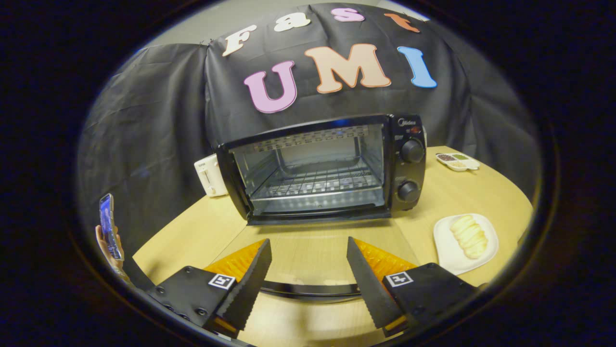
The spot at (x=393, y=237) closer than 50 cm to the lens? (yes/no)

Yes.

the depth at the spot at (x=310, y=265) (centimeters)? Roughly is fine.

20 cm from the camera.

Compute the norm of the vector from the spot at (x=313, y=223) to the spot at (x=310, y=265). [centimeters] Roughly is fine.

approx 9 cm

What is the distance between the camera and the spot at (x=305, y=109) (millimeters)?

Maybe 673 mm.

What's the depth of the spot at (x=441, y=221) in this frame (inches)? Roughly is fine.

About 8 in from the camera.

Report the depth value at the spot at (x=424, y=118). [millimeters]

It's 563 mm away.

